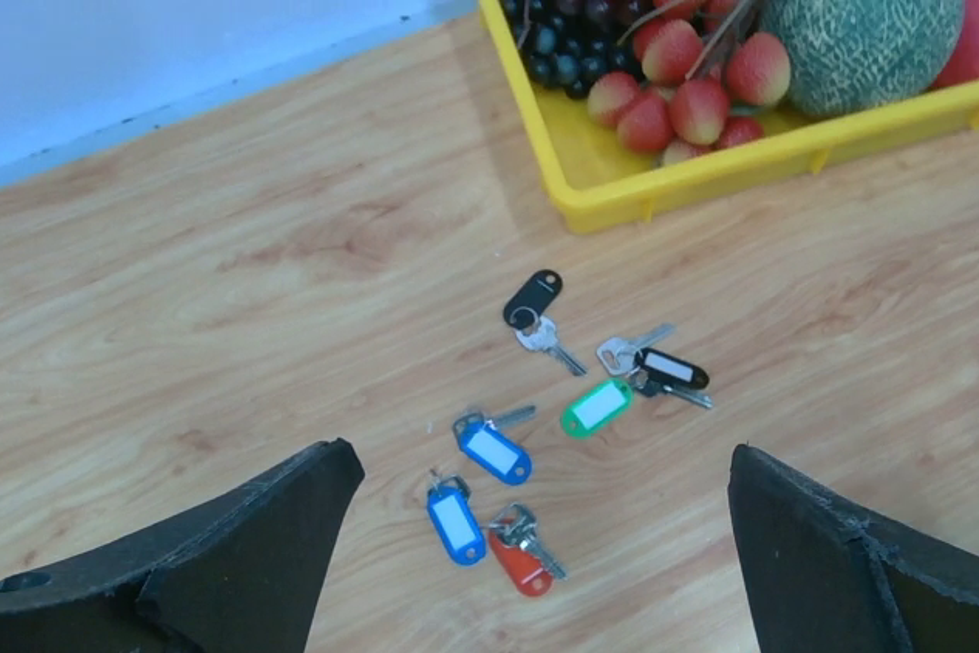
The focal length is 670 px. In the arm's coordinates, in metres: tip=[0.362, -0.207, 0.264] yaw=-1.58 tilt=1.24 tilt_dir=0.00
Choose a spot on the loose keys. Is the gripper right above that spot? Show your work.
Loose keys: at (491, 452)
Spot straight below the gripper: (549, 558)
Error right in the image ≈ -0.036 m
Error up in the image ≈ 0.062 m
Image right, in the arm's axes = (cos(yaw), sin(yaw)) = (cos(-1.58), sin(-1.58)) = (-0.009, -1.000)
Image up, in the arm's axes = (-sin(yaw), cos(yaw)) = (1.000, -0.009)
Move = error right × image right + error up × image up = -0.036 × (-0.009, -1.000) + 0.062 × (1.000, -0.009) = (0.062, 0.035) m
Target = tip + move = (0.362, -0.207) + (0.062, 0.035) = (0.424, -0.172) m
Distance to move = √(0.062² + 0.035²) = 0.071 m
Lined up (within 0.02 m)? 0.071 ≥ 0.02, so no
